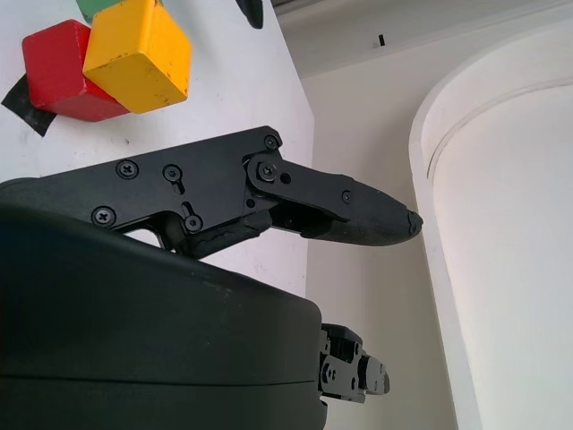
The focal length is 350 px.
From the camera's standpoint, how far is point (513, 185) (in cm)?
97.0

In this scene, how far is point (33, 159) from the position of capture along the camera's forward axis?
0.772 feet

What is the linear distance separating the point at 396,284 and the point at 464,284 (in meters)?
0.166

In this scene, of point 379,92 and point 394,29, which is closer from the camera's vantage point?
point 379,92

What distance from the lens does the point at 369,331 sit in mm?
909

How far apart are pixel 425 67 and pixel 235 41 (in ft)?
3.280

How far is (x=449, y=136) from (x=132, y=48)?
3.679 feet

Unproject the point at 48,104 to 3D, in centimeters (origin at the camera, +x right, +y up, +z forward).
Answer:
(-16.5, 7.5, 23.5)

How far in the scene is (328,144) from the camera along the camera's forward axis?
50.30 inches

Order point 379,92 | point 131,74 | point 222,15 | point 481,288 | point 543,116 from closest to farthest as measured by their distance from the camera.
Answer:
point 131,74
point 222,15
point 481,288
point 543,116
point 379,92

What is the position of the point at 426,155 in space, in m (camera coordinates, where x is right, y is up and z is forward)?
(0.398, 0.181, 1.050)

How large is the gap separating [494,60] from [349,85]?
0.531m

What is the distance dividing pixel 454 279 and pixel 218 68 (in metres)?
0.742

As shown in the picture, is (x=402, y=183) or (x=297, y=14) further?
(x=297, y=14)

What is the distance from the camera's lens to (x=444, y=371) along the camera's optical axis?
802 mm

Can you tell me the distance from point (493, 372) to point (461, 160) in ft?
2.009

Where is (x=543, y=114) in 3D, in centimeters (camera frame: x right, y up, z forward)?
(75.9, 31.0, 106.1)

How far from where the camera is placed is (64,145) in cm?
25.8

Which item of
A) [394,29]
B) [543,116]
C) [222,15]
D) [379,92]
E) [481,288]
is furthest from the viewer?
[394,29]

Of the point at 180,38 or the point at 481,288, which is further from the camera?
the point at 481,288

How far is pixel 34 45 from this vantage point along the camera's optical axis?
0.762 ft

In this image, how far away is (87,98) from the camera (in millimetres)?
235

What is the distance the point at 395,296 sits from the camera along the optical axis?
36.48 inches
